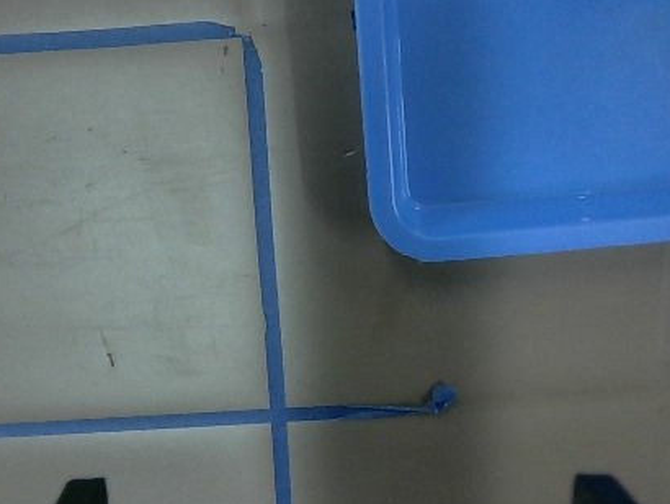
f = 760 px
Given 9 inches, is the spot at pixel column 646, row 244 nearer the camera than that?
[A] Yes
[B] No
B
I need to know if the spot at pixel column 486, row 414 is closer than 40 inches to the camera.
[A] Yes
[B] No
A
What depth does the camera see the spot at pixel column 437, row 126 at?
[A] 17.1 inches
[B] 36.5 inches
A
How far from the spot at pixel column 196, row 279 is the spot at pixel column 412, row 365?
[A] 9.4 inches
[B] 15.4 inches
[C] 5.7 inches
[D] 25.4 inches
C
